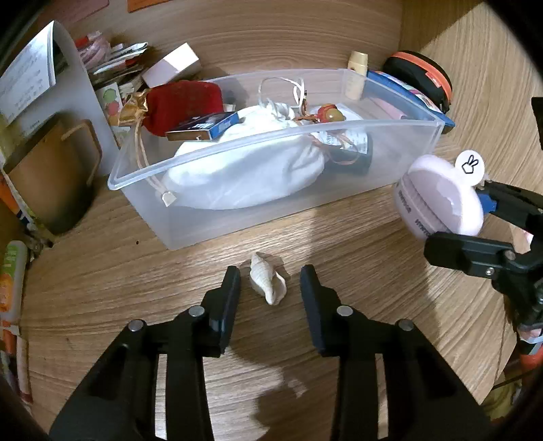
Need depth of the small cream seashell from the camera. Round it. 11 centimetres
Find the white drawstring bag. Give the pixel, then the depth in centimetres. [244, 170], 11 centimetres
